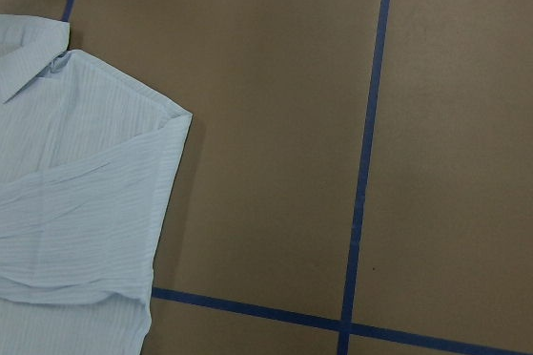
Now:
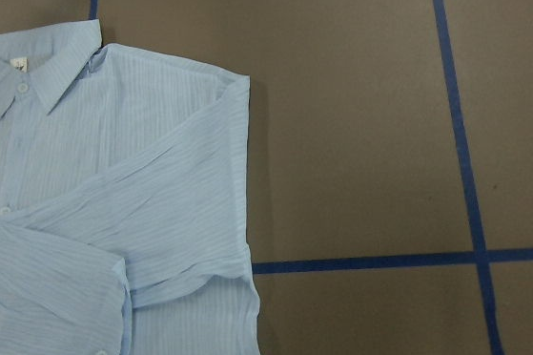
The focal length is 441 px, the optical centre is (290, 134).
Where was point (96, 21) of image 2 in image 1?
[67, 24]
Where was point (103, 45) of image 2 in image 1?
[68, 49]
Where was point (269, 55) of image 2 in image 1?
[214, 98]
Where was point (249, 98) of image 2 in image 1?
[187, 134]
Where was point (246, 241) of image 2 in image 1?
[152, 267]
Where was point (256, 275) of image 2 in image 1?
[153, 298]
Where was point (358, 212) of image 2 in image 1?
[254, 263]
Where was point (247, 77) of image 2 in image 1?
[190, 115]
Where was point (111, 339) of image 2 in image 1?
[17, 325]
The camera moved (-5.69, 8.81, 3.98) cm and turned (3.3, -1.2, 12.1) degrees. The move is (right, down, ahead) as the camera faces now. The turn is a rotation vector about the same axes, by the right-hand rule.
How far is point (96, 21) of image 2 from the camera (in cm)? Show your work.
In image 1: (67, 24)
Lens distortion: small
Corrected for the turn = (67, 24) rotated by (-3.3, 1.2, -12.1) degrees = (65, 98)
Shift in y = 98 - 21 = 77 px
Pixels from centre = 98 - 134 = -36 px
Depth = (focal length * move down - pixels from centre * move ahead) / shift = (441 * 8.81 - (-36) * 3.98) / 77 = (3885.21 - (-143.28)) / 77 = 4028.49 / 77 = 52.3 cm
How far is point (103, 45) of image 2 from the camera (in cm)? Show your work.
In image 1: (68, 49)
Lens distortion: small
Corrected for the turn = (68, 49) rotated by (-3.3, 1.2, -12.1) degrees = (71, 122)
Shift in y = 122 - 45 = 77 px
Pixels from centre = 122 - 134 = -12 px
Depth = (focal length * move down - pixels from centre * move ahead) / shift = (441 * 8.81 - (-12) * 3.98) / 77 = (3885.21 - (-47.76)) / 77 = 3932.97 / 77 = 51.1 cm
